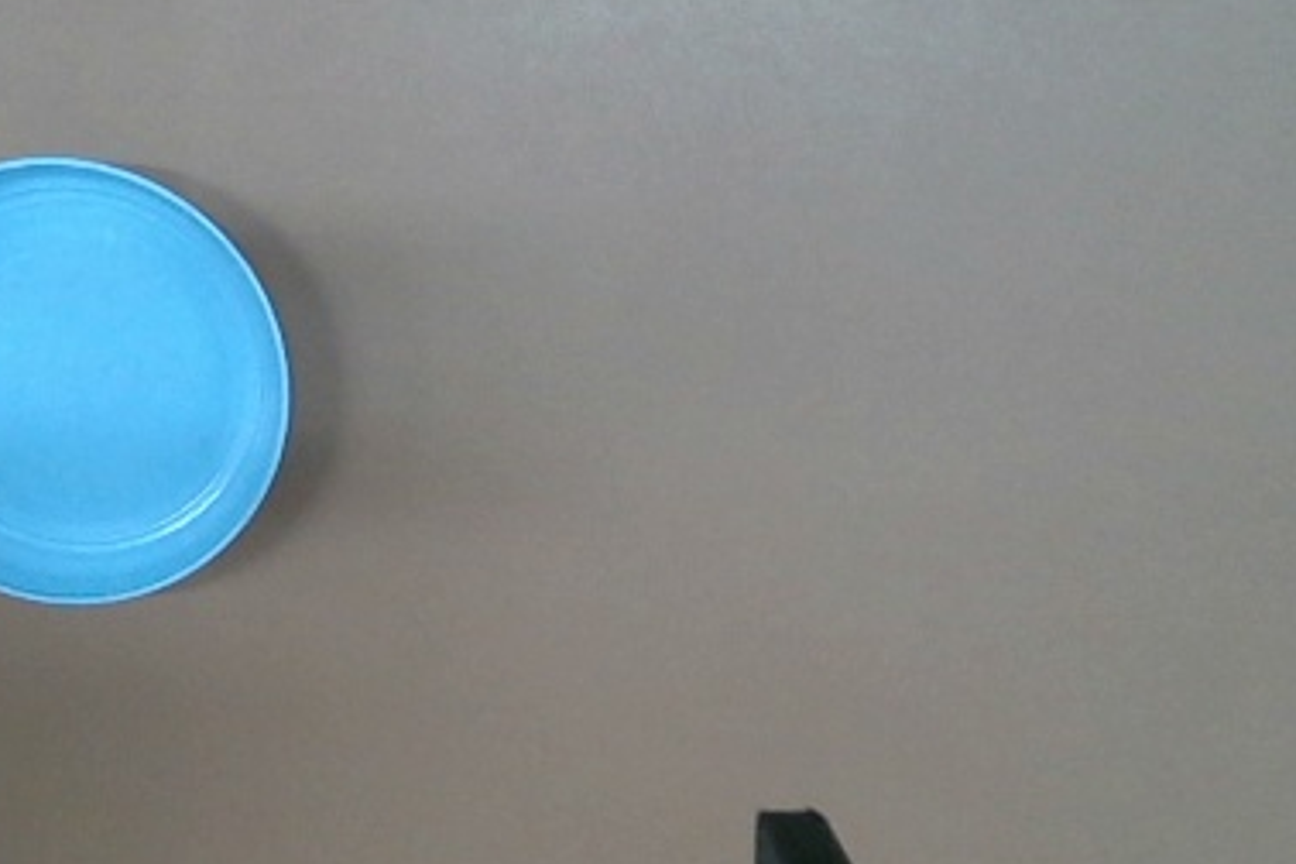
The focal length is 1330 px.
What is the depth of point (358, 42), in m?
0.56
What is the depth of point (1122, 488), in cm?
58.9
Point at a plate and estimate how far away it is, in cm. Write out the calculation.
Position in the image: (60, 348)
Opposite edges: (63, 159), (63, 601)
Span in pixels = 601 - 159 = 442 px
True span ~ 19.6 cm
Distance from the camera = focal length * true span / span in pixels = 1330 * 19.6 / 442 = 59.0 cm
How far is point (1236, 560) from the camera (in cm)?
59.4
